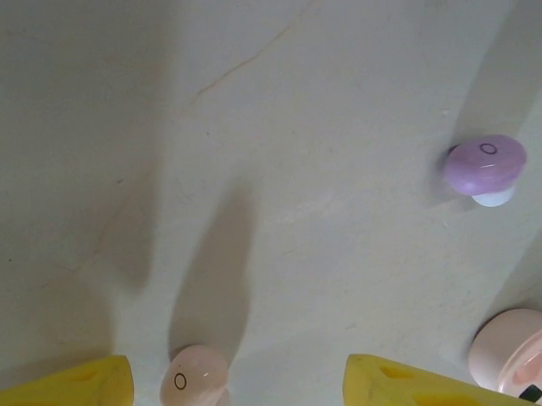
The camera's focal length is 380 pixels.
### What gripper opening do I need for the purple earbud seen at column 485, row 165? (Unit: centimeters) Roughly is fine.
It measures about 2 cm.

